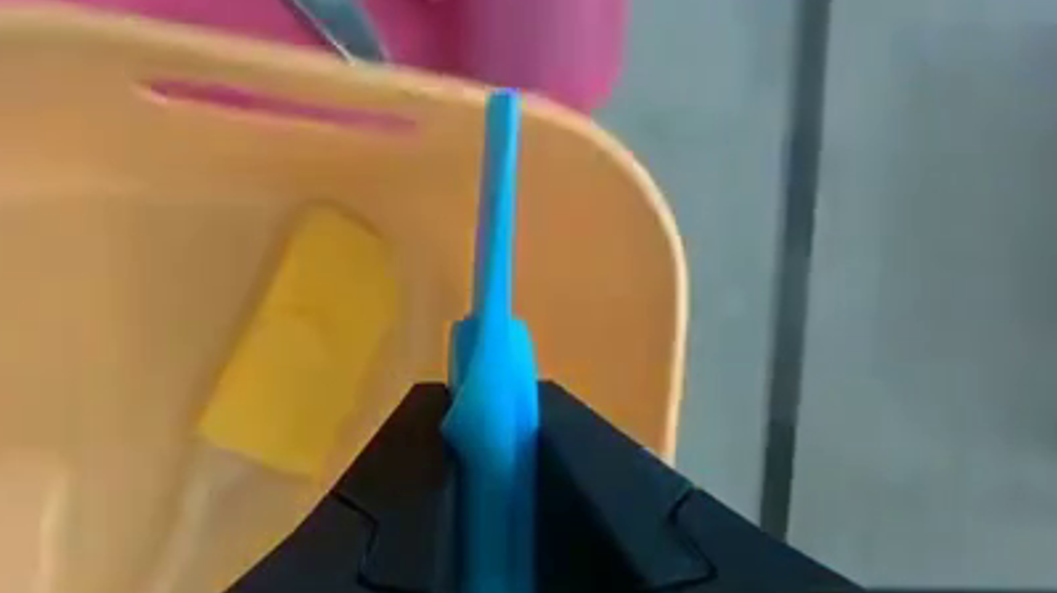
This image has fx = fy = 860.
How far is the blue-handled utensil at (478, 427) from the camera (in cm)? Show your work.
Real span ≈ 1.0 cm
Opposite edges: (443, 427), (539, 427)
Span in pixels = 539 - 443 = 96 px
Depth = focal length * real span / span in pixels = 860 * 1.0 / 96 = 9.0 cm
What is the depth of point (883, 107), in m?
1.627
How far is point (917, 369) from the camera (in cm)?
170.3
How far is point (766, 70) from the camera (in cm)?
149.1
